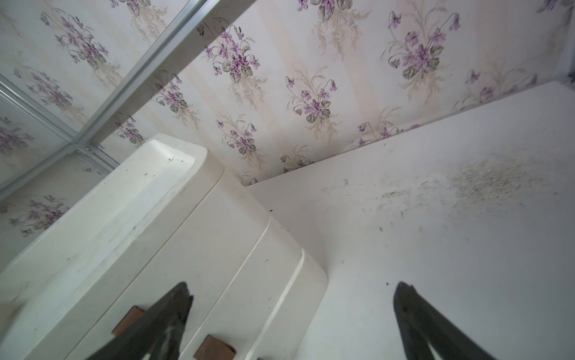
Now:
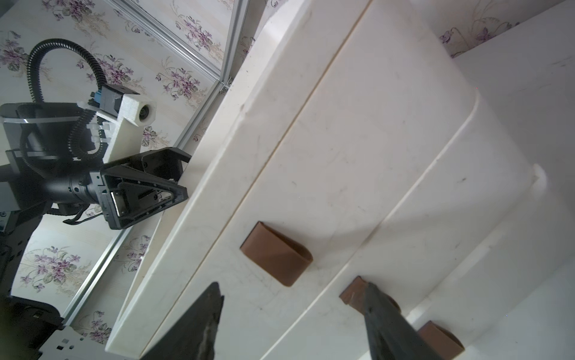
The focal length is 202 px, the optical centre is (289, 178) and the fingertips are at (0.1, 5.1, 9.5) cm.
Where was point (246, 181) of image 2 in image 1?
[129, 278]
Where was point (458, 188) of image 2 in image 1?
[264, 265]
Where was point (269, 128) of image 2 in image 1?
[152, 242]
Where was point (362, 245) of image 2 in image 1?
[210, 310]
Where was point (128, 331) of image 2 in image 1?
out of view
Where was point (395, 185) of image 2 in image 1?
[230, 269]
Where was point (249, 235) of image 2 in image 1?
[122, 318]
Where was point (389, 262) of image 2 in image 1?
[227, 320]
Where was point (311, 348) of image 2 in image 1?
out of view
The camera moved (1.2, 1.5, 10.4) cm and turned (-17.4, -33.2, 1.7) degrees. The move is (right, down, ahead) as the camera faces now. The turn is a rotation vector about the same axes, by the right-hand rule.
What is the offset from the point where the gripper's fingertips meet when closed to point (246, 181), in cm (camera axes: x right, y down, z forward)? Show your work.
Same point in image 1: (129, 278)
Lens distortion: small
Corrected for the turn = (129, 278) rotated by (17.4, 33.2, -1.7) degrees = (278, 198)
Shift in x = 278 - 246 = 32 px
Pixels from centre = 278 - 289 = -11 px
Depth = (focal length × move right - pixels from centre × move ahead) / shift = (202 × 1.2 - (-11) × 10.4) / 32 = (242.4 - (-114.4)) / 32 = 356.8 / 32 = 11.2 cm
Right of the camera = (x - centre x) × depth / focal length = (246 - 289) × 11.2 / 202 = -2.4 cm
Down from the camera = (y - centre y) × depth / focal length = (181 - 178) × 11.2 / 202 = 0.2 cm
Offset = (right, down, depth) - fingertips = (-2.4, 0.2, 11.2) - (0.1, 5.1, 9.5) = (-2.5, -4.9, 1.7) cm
Is that point where the fingertips would close? no
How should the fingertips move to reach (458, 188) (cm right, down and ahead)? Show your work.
Same point in image 1: (264, 265)
Lens distortion: small
Corrected for the turn = (264, 265) rotated by (17.4, 33.2, -1.7) degrees = (388, 201)
Shift in x = 388 - 458 = -70 px
Pixels from centre = 388 - 289 = 99 px
Depth = (focal length × move right - pixels from centre × move ahead) / shift = (202 × 1.2 - 99 × 10.4) / (-70) = (242.4 - 1029.6) / (-70) = -787.2 / (-70) = 11.2 cm
Right of the camera = (x - centre x) × depth / focal length = (458 - 289) × 11.2 / 202 = 9.4 cm
Down from the camera = (y - centre y) × depth / focal length = (188 - 178) × 11.2 / 202 = 0.6 cm
Offset = (right, down, depth) - fingertips = (9.4, 0.6, 11.2) - (0.1, 5.1, 9.5) = (9.3, -4.5, 1.7) cm
Is that point where the fingertips would close? no
